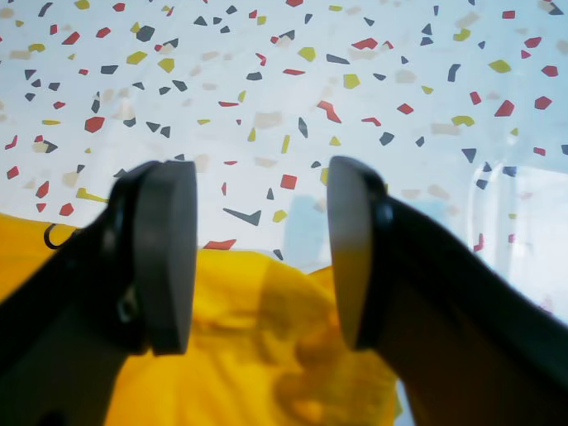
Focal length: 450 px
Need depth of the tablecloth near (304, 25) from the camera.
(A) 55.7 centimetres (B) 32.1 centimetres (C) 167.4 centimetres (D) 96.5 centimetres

B

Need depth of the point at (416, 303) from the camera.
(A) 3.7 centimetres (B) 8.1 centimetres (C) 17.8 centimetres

B

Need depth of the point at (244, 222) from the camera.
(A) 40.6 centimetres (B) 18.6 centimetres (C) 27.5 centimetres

C

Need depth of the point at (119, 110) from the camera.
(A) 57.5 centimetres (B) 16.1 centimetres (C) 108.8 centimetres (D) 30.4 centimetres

D

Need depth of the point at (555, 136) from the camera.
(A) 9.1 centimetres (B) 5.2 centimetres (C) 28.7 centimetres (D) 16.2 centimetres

C

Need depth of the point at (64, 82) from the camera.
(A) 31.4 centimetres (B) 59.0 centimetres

A

